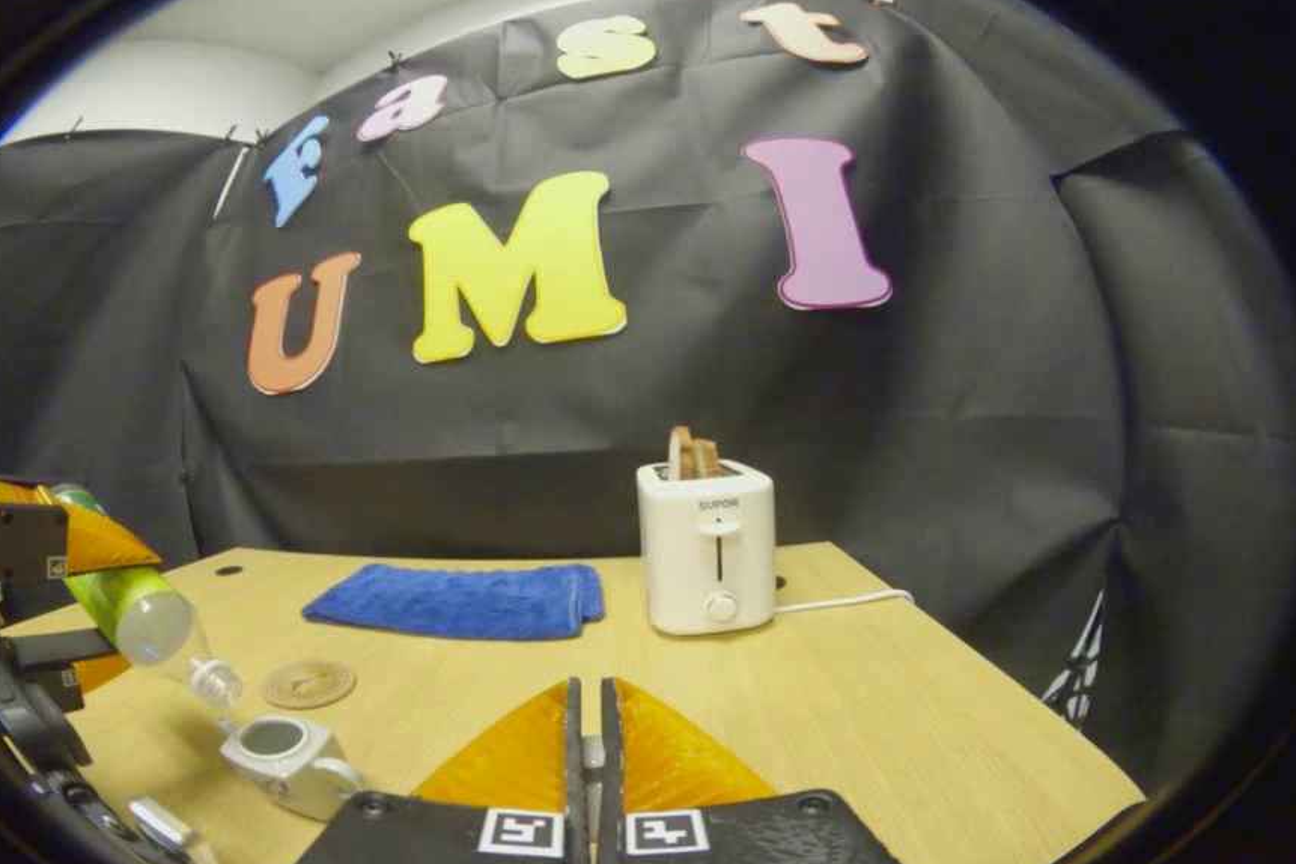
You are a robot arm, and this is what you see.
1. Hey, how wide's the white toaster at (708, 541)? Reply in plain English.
Just about 0.123 meters.
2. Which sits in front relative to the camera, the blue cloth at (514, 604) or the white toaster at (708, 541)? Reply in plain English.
The white toaster is the nearer one.
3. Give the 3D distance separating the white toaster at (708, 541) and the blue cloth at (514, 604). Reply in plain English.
roughly 0.240 meters
